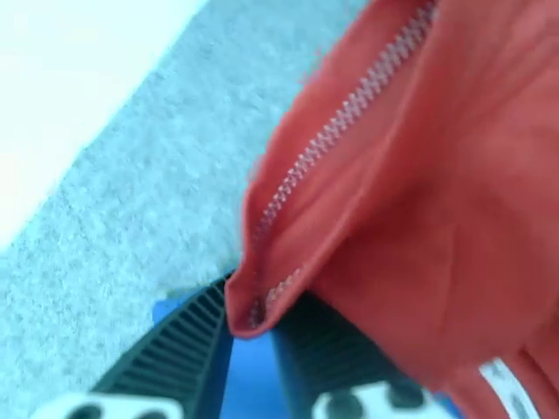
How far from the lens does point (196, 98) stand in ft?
0.857

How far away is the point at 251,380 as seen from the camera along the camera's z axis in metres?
0.217

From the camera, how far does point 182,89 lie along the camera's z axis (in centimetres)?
26.7

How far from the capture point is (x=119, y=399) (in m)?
0.075

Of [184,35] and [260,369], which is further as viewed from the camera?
[184,35]

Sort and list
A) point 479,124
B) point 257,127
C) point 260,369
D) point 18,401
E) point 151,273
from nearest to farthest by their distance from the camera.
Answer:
1. point 479,124
2. point 260,369
3. point 257,127
4. point 151,273
5. point 18,401

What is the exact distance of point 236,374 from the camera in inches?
8.73

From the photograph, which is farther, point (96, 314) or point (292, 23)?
point (96, 314)

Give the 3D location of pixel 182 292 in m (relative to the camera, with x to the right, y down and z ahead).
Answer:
(-0.060, 0.052, 0.247)

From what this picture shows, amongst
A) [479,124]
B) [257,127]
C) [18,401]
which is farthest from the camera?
[18,401]

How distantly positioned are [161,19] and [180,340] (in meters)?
0.248

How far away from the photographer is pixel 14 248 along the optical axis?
33.0 cm

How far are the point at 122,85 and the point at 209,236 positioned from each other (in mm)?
137

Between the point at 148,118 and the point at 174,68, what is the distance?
39mm

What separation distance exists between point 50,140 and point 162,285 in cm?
15.2

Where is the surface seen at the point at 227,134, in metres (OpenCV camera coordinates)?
(-0.032, -0.047, 0.247)

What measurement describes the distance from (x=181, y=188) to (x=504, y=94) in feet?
0.611

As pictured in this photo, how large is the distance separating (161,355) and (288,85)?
179 mm

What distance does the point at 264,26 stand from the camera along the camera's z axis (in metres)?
0.243

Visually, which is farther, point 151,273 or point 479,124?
point 151,273

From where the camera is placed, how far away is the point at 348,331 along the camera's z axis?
101 millimetres

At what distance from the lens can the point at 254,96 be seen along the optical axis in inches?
9.47

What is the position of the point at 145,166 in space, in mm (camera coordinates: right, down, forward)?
(-92, -30, 274)
